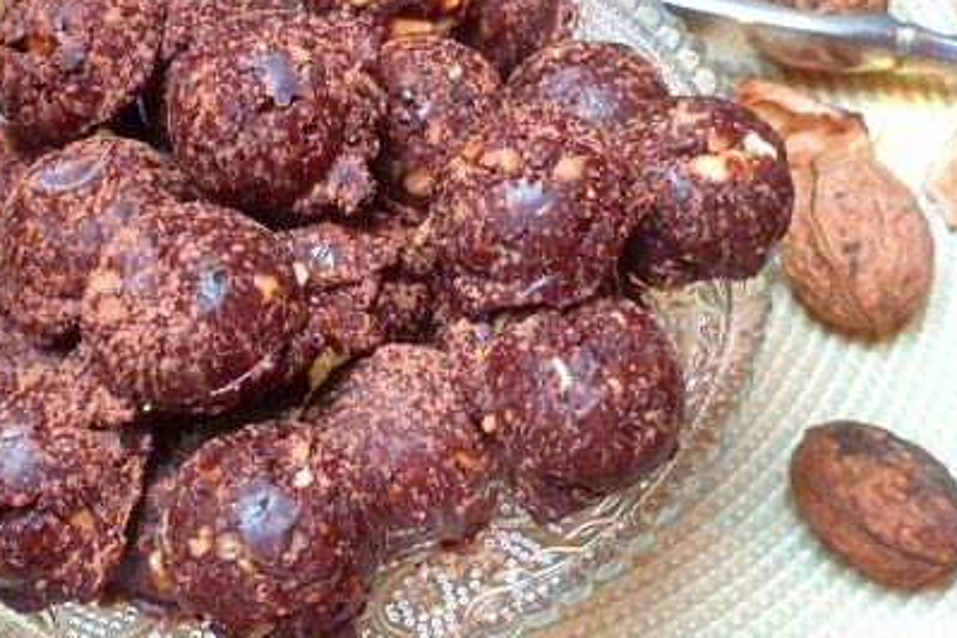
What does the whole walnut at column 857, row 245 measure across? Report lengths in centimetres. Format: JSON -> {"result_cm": 3.2}
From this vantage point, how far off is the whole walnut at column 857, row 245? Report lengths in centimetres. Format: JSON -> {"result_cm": 48.4}
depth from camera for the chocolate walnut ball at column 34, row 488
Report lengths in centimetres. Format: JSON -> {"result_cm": 37.4}
